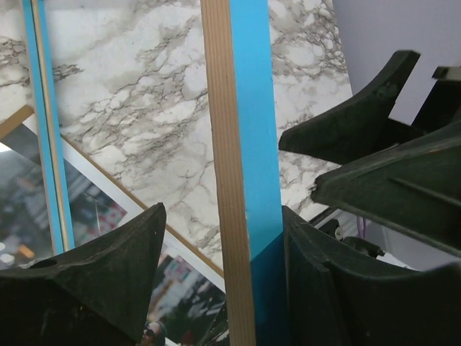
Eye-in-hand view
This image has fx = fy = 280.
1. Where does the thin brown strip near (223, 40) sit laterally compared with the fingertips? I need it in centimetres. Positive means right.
+0.3
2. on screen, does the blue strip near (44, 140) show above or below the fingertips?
above
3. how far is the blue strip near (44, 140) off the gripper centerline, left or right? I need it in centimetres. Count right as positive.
-22.1
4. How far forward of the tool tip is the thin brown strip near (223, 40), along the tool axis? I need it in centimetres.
3.5
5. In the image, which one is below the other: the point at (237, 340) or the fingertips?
the point at (237, 340)
